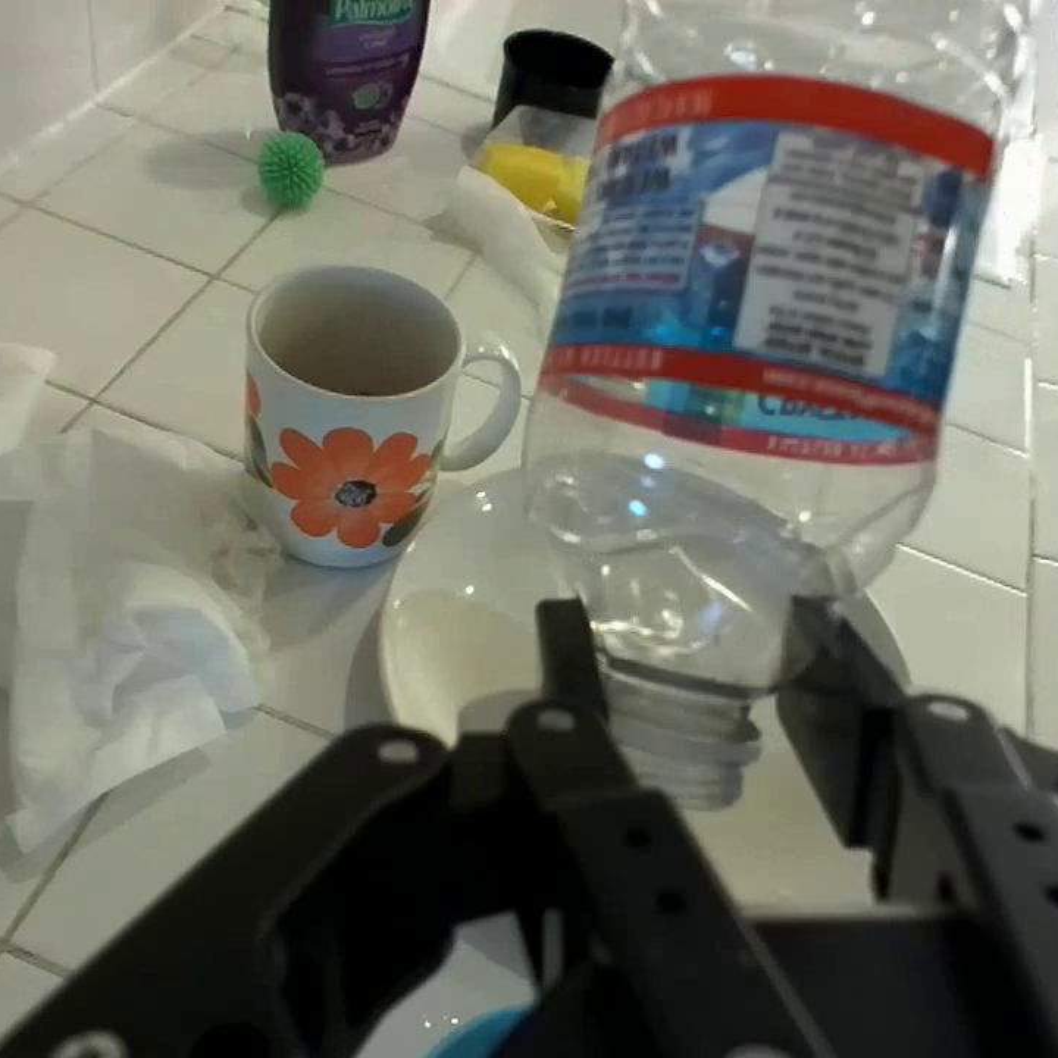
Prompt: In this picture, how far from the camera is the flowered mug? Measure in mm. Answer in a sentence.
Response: From the look of it, the flowered mug is 440 millimeters from the camera.

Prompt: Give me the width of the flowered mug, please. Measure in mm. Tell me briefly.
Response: The flowered mug has a width of 113 millimeters.

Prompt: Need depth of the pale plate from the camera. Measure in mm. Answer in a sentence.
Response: The pale plate appears at a camera distance of 454 millimeters.

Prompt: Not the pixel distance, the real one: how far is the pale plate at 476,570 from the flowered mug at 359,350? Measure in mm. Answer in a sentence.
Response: In the real scene, the pale plate at 476,570 and the flowered mug at 359,350 are separated by 103 millimeters, point to point.

